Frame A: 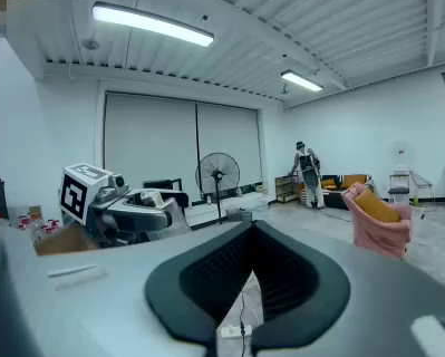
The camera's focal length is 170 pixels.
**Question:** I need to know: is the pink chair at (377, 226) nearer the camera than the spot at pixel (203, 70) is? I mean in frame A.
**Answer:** Yes.

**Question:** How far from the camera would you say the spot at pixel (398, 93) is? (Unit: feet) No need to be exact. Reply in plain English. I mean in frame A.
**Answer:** The camera sees the spot at pixel (398, 93) at a depth of 7 ft.

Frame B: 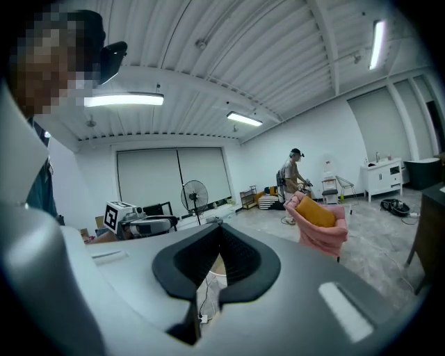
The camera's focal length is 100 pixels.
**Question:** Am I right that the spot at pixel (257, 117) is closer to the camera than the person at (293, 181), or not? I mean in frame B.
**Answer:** No.

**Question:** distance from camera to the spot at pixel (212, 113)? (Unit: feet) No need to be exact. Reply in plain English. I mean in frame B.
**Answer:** The range from the camera to the spot at pixel (212, 113) is 8 ft.

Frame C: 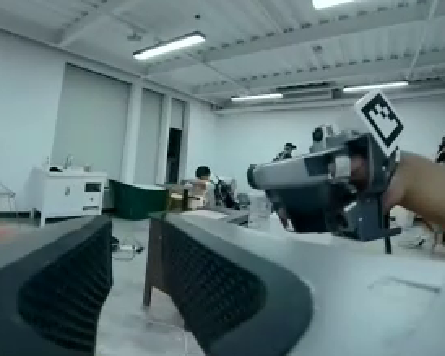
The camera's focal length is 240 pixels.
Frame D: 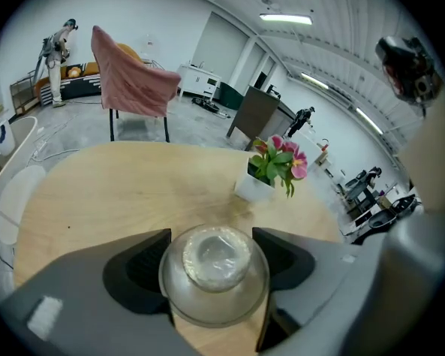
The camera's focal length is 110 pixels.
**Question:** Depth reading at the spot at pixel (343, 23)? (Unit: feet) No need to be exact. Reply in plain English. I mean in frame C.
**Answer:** The range from the camera to the spot at pixel (343, 23) is 9 ft.

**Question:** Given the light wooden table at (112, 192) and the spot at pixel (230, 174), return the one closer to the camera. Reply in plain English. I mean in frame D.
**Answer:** In the depth comparison of the light wooden table at (112, 192) and the spot at pixel (230, 174), the closer one is the light wooden table at (112, 192).

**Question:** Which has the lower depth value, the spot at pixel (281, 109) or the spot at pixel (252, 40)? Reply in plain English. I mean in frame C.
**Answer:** Out of the spot at pixel (281, 109) and the spot at pixel (252, 40), closest to the camera is the spot at pixel (252, 40).

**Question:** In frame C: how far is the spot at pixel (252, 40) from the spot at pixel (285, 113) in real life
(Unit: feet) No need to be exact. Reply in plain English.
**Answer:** The 3D distance between the spot at pixel (285, 113) and the spot at pixel (252, 40) comes to 10 ft.

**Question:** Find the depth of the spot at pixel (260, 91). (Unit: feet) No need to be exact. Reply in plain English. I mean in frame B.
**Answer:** The range from the camera to the spot at pixel (260, 91) is 6 ft.

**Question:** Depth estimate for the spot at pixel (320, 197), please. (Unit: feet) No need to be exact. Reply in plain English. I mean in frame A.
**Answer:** Measured from the camera, the spot at pixel (320, 197) is 11 ft away.

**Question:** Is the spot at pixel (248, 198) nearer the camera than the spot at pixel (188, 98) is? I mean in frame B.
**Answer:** No.

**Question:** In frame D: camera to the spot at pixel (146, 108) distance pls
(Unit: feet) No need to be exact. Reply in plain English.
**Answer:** The spot at pixel (146, 108) appears at a camera distance of 2 ft.

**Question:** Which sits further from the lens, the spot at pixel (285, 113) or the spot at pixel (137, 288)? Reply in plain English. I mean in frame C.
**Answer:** Between the spot at pixel (137, 288) and the spot at pixel (285, 113), the greater distance from the camera belongs to the spot at pixel (285, 113).

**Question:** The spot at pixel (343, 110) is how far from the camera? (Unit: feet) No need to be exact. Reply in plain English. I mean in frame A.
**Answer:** The range from the camera to the spot at pixel (343, 110) is 11 ft.

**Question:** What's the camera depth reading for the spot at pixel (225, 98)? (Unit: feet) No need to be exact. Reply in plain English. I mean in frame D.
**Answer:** The spot at pixel (225, 98) has a depth from the camera of 11 ft.

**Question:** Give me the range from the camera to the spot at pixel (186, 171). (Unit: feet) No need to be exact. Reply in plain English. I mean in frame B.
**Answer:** The range from the camera to the spot at pixel (186, 171) is 11 ft.

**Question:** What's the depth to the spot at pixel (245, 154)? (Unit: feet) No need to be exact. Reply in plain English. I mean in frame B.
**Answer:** Measured from the camera, the spot at pixel (245, 154) is 15 ft away.

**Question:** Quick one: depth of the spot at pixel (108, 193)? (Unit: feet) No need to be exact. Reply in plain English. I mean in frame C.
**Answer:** Relative to the camera, the spot at pixel (108, 193) sits at a depth of 14 ft.

